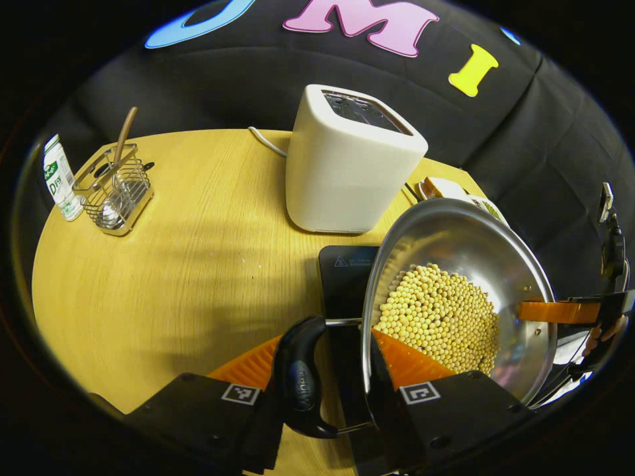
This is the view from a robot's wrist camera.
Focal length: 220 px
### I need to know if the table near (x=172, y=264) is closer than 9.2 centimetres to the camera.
no

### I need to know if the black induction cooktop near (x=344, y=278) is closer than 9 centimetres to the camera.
no

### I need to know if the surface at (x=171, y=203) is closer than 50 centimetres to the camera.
yes

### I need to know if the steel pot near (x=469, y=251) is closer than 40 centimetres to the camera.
yes

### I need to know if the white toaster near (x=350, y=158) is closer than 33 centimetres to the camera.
yes

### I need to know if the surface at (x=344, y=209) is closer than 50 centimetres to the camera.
yes

